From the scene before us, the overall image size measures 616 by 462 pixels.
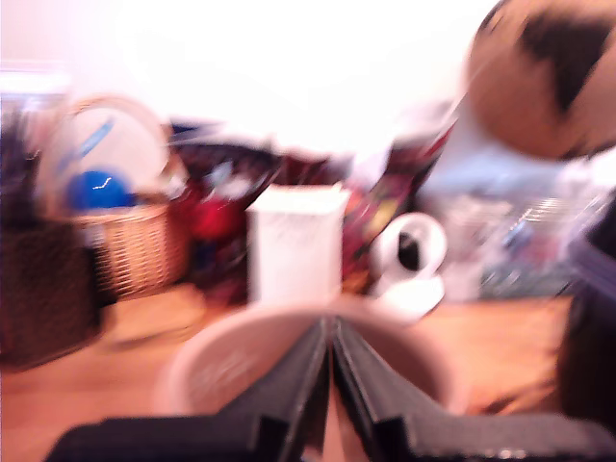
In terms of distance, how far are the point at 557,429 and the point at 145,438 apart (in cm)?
5.1

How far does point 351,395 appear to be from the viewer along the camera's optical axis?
3.67 inches

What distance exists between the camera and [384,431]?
0.219ft

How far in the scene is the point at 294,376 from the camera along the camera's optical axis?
94mm

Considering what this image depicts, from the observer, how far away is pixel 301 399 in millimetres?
86

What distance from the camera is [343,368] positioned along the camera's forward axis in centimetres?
10.3

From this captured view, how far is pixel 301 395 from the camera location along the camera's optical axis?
0.09 metres

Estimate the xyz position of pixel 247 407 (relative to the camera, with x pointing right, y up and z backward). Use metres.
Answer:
(-0.012, -0.034, -0.082)

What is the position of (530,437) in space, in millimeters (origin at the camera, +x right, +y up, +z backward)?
(26, -25, -53)

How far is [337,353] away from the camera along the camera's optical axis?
0.11 metres

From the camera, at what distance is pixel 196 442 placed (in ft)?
0.18
